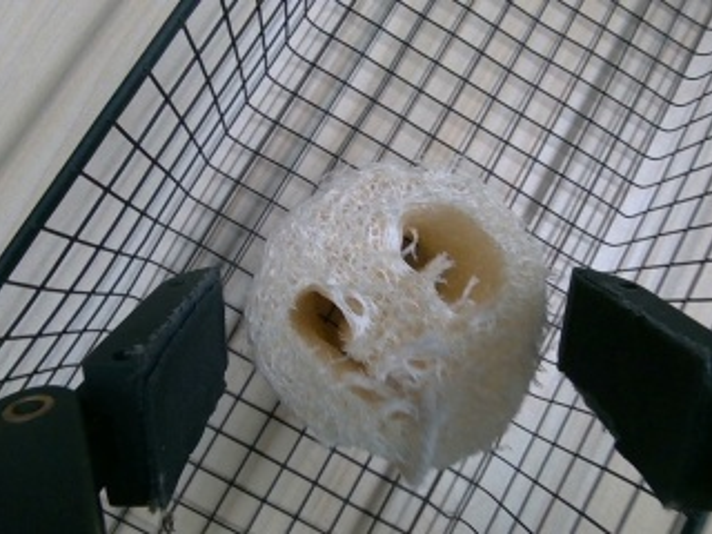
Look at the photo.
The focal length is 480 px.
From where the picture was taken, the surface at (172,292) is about 0.084 m away.
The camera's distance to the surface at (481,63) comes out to 0.188 m.
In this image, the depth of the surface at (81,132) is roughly 0.167 m.
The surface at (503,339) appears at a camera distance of 0.095 m.
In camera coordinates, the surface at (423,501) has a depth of 0.173 m.
